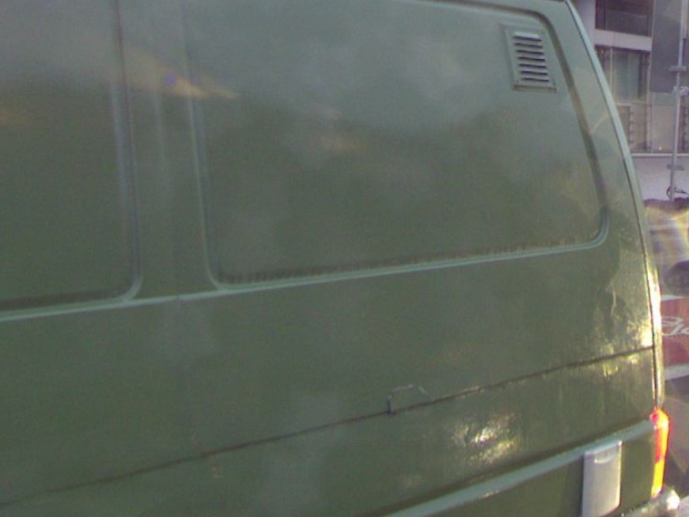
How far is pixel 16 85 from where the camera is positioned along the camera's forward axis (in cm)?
124

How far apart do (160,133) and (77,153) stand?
0.11 metres

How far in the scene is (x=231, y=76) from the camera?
5.14 ft

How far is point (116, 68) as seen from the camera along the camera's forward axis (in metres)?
1.44

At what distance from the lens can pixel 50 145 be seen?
1253 mm

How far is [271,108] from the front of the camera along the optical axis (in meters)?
1.57

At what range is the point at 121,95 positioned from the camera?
4.26ft

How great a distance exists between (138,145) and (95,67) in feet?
0.68

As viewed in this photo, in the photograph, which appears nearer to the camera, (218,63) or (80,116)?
(80,116)

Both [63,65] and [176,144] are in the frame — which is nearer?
[176,144]

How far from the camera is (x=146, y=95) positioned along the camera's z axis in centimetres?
146

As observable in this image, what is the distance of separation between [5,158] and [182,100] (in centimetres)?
24

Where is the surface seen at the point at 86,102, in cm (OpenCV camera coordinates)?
(-35, -21, 128)

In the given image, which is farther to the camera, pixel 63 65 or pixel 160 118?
pixel 63 65

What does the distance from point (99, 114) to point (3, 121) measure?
0.17 metres

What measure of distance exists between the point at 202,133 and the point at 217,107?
0.63 feet

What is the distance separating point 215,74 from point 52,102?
0.75 ft

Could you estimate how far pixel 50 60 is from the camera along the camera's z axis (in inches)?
49.5

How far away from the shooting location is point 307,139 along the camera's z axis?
4.66 ft

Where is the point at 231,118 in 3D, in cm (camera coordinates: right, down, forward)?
(-16, -20, 137)

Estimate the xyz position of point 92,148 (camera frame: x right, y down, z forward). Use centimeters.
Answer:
(-33, -15, 127)
